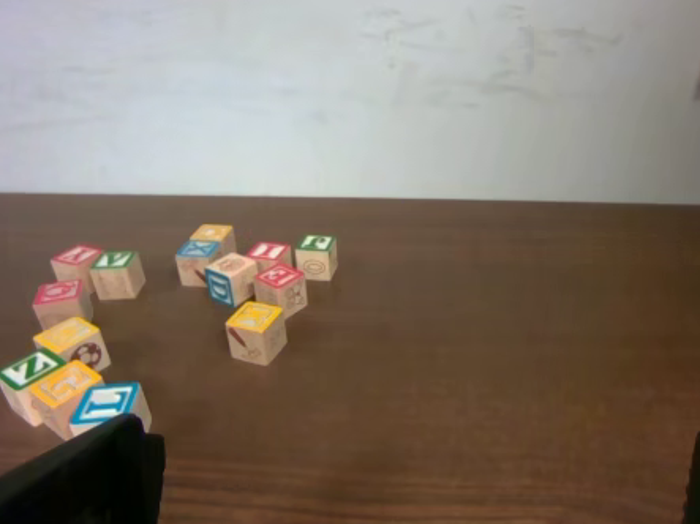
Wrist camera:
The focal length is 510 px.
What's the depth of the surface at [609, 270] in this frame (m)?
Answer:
0.461 metres
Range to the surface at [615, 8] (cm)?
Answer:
49.7 centimetres
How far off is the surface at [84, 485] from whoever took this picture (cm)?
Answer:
8.0 centimetres
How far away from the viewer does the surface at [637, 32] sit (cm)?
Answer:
50.4 centimetres
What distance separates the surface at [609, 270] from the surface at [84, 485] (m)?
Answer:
0.475 metres
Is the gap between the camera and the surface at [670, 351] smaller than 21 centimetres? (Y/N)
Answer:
N
